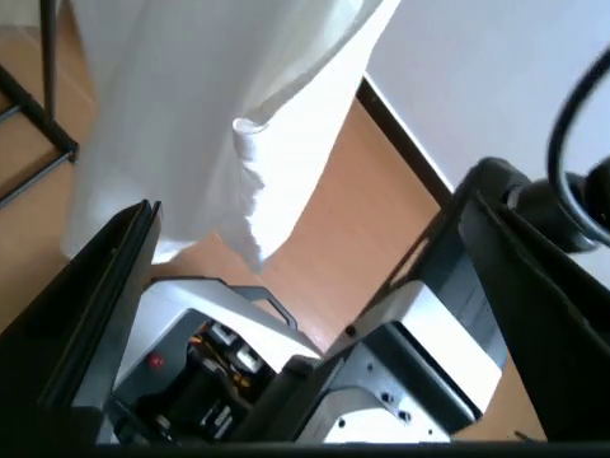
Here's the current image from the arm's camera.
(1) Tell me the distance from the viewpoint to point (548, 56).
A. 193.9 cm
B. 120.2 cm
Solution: B.
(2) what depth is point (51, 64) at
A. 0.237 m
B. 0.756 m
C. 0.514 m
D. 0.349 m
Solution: B.
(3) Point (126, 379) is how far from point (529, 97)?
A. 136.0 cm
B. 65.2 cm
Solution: A.
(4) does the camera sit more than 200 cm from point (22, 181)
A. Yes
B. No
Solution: B.
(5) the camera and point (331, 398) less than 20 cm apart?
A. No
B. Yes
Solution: A.
